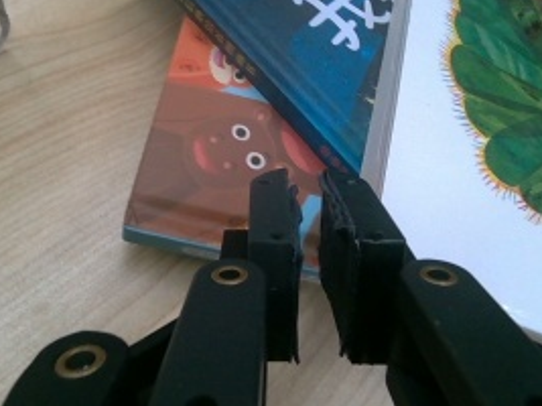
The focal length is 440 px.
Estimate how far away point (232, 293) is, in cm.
6.8
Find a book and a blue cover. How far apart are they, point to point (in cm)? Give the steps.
Book: at (222, 139), depth ≈ 12.8 cm
Blue cover: at (299, 11), depth ≈ 14.4 cm
Difference across the image ≈ 5.0 cm
Depth difference = 14.4 − 12.8 = 1.6 cm
Distance = √(difference across the image² + depth difference²) = √(5.0² + 1.6²) = 5.2 cm
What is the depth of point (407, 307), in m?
0.070
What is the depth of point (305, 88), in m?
0.133
